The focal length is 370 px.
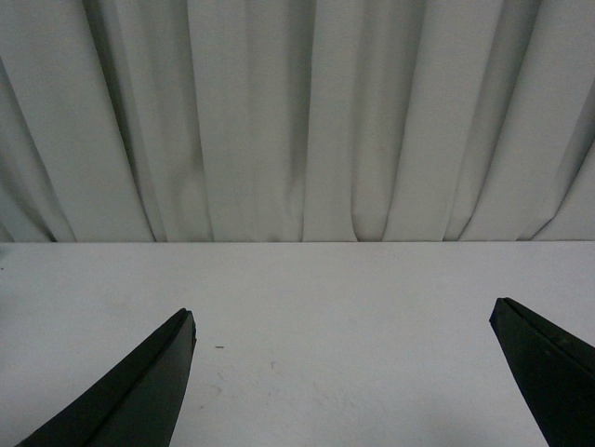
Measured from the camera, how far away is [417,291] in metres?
0.49

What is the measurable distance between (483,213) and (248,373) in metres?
0.41

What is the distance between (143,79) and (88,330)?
12.08 inches

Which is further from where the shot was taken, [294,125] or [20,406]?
[294,125]

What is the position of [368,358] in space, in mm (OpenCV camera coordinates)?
(76, 140, 398)

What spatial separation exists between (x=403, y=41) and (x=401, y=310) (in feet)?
1.07

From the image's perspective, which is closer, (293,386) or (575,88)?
(293,386)

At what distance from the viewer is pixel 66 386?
371mm

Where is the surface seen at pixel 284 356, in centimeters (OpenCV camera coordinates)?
(-1.4, 13.9, 40.1)

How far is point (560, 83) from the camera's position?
17.13 inches

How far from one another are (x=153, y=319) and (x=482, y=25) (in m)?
0.51

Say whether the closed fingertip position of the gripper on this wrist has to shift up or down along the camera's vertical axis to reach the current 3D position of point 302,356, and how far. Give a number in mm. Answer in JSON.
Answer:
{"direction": "down", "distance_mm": 116}

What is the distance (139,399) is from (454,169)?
507 mm

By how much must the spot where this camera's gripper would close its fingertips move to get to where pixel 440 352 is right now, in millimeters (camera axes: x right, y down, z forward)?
(148, 114, 304)

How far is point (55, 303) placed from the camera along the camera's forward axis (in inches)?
18.78

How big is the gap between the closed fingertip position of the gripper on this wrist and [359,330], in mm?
352

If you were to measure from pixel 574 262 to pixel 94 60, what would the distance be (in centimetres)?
70.7

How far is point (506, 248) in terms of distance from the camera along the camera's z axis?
1.892 ft

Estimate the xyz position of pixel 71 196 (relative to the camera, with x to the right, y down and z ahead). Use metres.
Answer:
(-0.333, -0.046, 0.540)

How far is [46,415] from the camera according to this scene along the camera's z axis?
1.133 ft

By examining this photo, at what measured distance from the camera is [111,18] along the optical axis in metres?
0.42

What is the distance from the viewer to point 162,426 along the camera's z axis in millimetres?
82

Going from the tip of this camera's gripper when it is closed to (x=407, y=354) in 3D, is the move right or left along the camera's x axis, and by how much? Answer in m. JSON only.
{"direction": "right", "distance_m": 0.112}

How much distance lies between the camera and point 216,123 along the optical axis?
18.43 inches
